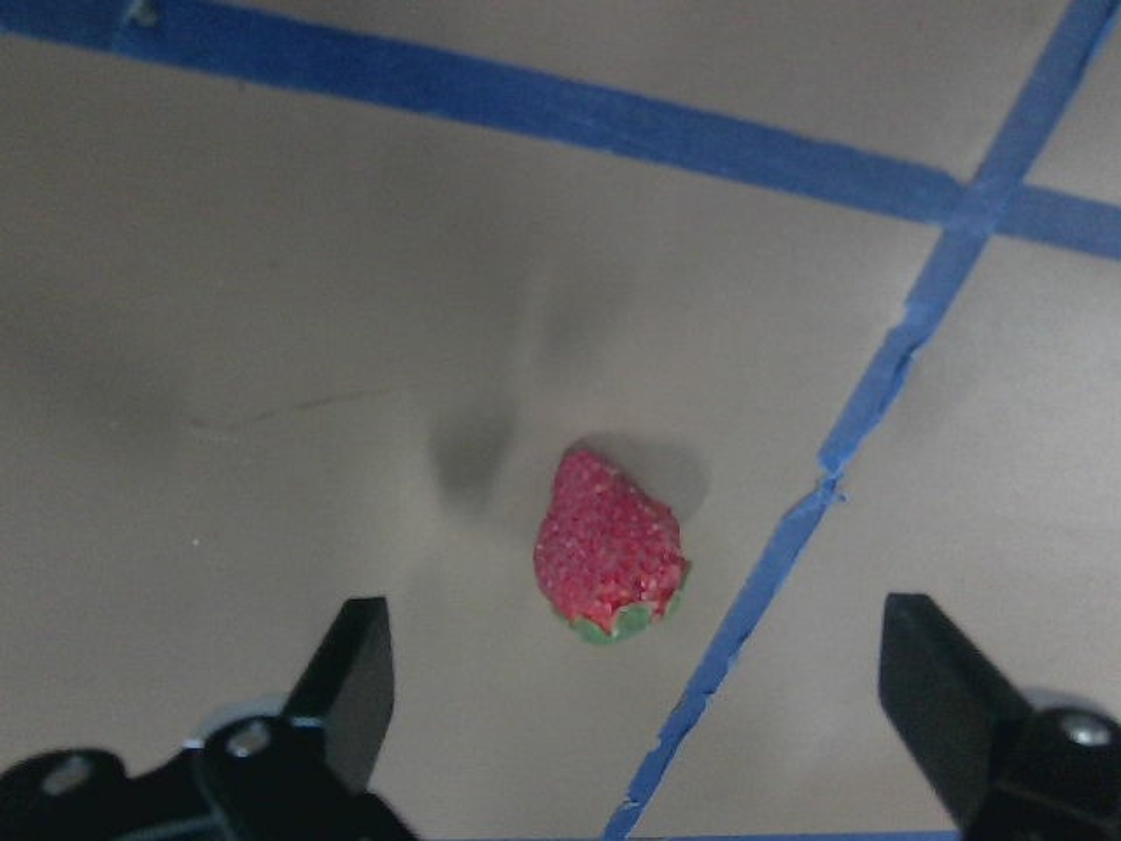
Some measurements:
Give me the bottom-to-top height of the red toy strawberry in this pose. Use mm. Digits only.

30

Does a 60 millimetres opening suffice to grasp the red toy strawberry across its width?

yes

